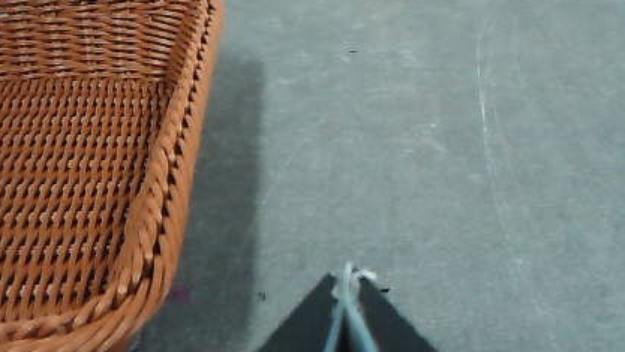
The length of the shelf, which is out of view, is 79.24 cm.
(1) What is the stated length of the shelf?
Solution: The stated length of the shelf is 79.24 cm.
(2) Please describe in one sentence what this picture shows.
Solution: The picture shows part of an orange-brown woven basket on the left of a scuffed grey surface, with the blurry tip of a dark and light-coloured gripper at the bottom edge.
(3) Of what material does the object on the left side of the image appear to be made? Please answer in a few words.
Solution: Woven wicker or rattan-like strands
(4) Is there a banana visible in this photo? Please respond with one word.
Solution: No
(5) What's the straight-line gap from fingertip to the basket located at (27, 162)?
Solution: 273 millimeters.
